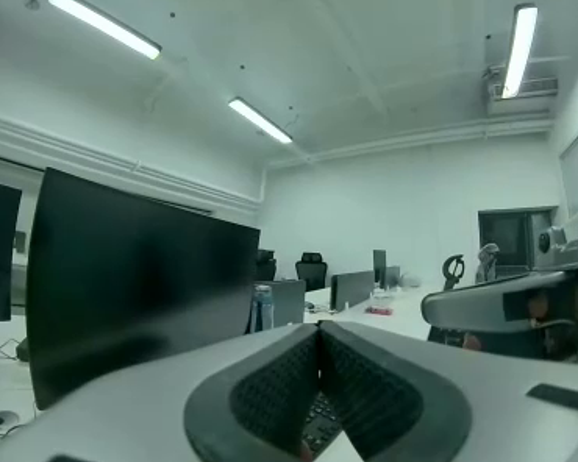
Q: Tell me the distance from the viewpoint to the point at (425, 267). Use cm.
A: 309.1 cm
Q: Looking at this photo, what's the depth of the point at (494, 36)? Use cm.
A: 159.4 cm
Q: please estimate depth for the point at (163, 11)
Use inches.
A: 70.9 in
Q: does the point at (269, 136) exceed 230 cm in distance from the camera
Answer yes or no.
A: yes
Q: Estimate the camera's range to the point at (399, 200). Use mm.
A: 3373 mm
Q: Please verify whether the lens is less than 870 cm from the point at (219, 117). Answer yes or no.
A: yes
